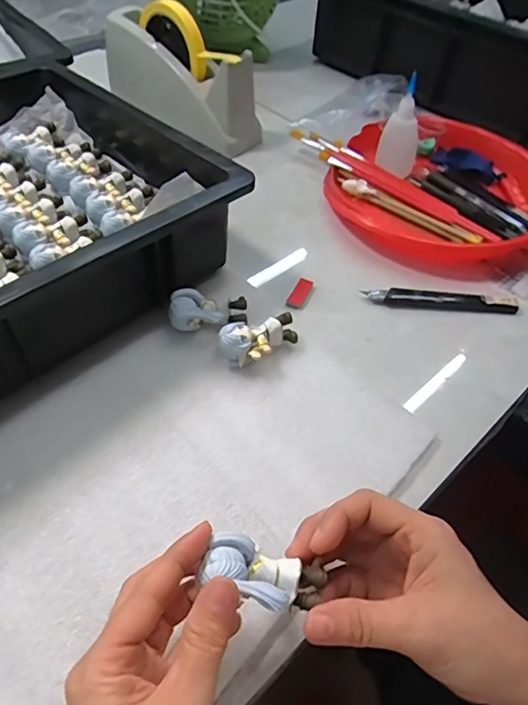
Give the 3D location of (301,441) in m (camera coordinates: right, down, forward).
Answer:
(0.027, 0.063, 0.358)

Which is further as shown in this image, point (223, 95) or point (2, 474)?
point (223, 95)

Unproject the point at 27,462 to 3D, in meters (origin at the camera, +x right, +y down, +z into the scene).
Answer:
(-0.157, 0.073, 0.333)

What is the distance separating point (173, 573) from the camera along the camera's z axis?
0.227 meters

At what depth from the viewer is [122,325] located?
0.429 m

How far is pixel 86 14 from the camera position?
0.862 m

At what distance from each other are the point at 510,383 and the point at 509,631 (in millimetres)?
226

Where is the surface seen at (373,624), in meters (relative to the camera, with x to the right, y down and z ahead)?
(0.050, 0.125, 0.231)

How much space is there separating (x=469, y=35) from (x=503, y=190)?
0.194m

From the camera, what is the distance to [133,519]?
31.7cm

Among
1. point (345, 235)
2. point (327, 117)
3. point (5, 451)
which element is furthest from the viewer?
point (327, 117)

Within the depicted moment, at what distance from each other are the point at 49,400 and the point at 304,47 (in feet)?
2.376

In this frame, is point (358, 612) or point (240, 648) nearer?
point (358, 612)

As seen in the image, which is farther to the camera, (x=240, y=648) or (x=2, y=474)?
(x=2, y=474)

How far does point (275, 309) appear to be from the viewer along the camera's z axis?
1.451 ft

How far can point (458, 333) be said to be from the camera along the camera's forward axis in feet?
1.441

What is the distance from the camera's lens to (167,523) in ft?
1.038

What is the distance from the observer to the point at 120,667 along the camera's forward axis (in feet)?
0.669

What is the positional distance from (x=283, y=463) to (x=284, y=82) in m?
0.617

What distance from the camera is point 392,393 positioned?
38.8 centimetres

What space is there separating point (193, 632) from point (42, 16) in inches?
40.33

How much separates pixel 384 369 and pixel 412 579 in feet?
0.615

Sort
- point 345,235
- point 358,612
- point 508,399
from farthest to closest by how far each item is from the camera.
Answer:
1. point 345,235
2. point 508,399
3. point 358,612
